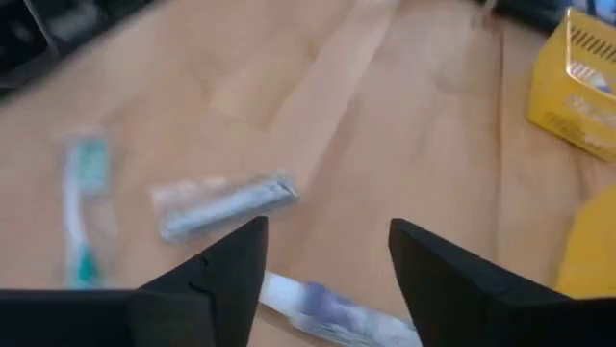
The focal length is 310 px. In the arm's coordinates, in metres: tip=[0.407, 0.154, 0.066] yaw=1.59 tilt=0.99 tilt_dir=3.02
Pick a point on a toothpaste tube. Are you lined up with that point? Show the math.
Toothpaste tube: pixel (323, 313)
Spot straight below the gripper: (301, 279)
Offset right in the image ≈ 0.011 m
Offset up in the image ≈ -0.016 m
Image right, in the arm's axes = (cos(yaw), sin(yaw)) = (cos(1.59), sin(1.59)) = (-0.019, 1.000)
Image up, in the arm's axes = (-sin(yaw), cos(yaw)) = (-1.000, -0.019)
Move = offset right × image right + offset up × image up = 0.011 × (-0.019, 1.000) + (-0.016) × (-1.000, -0.019) = (0.016, 0.011) m
Target = tip + move = (0.407, 0.154) + (0.016, 0.011) = (0.423, 0.165) m
Length of the move = √(0.016² + 0.011²) = 0.019 m
Lined up (within 0.02 m)? 0.019 < 0.02, so yes
